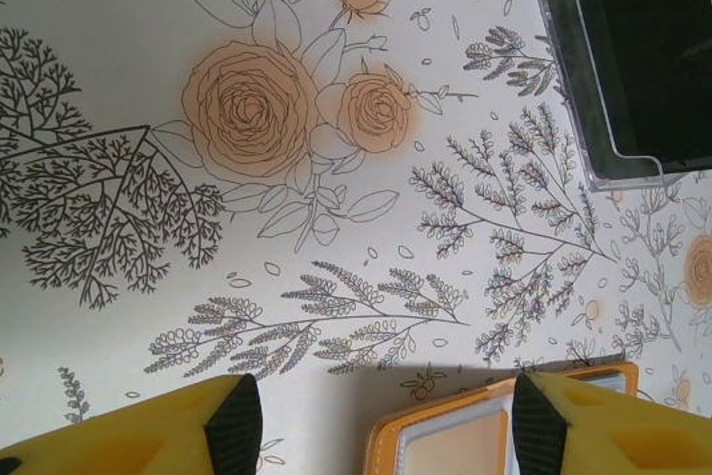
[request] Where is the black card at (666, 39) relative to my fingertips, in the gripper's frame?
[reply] 10.4 cm to the right, 4.5 cm up, 12.8 cm forward
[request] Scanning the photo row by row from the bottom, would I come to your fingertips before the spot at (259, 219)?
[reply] yes
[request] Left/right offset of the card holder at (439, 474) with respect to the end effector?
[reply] 1.9 cm to the right
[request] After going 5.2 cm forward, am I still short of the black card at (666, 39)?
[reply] yes
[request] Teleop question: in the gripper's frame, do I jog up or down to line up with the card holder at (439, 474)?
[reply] down
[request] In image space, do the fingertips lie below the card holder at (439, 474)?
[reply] no
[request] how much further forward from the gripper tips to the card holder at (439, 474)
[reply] around 5.0 cm
